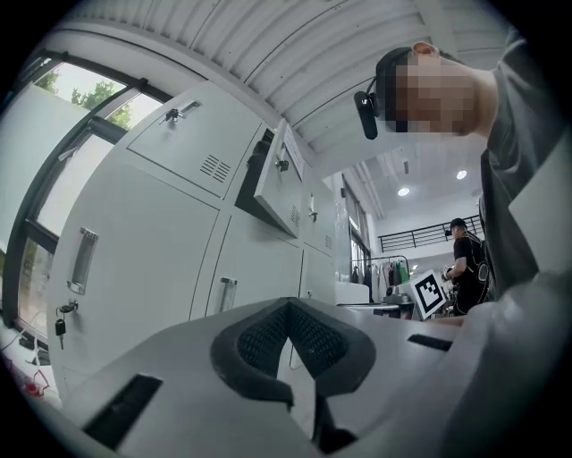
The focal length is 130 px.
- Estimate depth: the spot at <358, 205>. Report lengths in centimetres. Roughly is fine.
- 509 centimetres.
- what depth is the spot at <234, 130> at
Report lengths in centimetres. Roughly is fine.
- 38 centimetres.
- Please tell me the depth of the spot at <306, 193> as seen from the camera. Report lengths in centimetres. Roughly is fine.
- 61 centimetres.
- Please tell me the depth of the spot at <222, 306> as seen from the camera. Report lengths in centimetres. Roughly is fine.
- 26 centimetres.
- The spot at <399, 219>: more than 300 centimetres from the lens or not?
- Yes.
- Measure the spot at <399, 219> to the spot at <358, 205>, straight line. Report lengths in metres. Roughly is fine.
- 1.93 metres.
